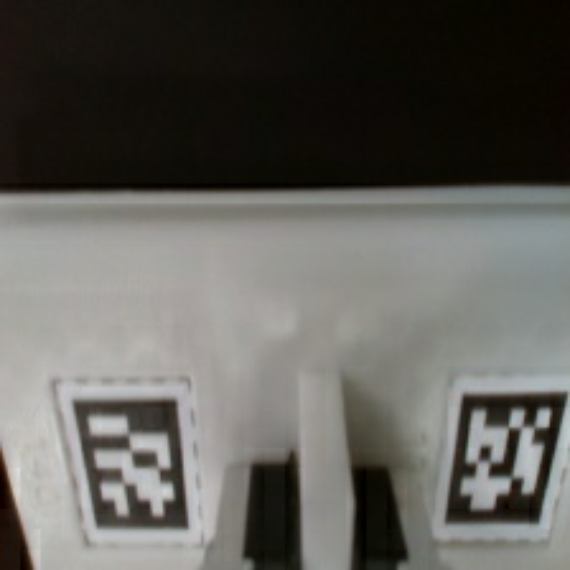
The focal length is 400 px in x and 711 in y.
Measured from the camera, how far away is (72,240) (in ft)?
0.22

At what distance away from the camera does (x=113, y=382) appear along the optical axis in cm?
7.4

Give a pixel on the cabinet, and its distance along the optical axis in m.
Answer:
(281,306), 0.070 m

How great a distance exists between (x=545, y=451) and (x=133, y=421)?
0.08m

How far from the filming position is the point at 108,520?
0.08 meters

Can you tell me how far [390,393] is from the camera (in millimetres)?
74

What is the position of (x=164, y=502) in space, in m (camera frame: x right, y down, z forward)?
(-0.025, 0.025, 0.081)

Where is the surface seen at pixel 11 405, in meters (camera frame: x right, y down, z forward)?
(-0.052, 0.013, 0.075)

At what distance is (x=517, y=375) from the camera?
0.07 m

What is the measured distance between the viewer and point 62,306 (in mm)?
70

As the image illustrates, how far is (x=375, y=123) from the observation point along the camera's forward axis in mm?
92

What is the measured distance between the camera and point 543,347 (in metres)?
0.07

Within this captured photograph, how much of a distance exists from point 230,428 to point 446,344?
0.04m

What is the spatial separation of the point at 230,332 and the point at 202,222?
1.2cm

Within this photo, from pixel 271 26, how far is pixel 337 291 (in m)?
0.04
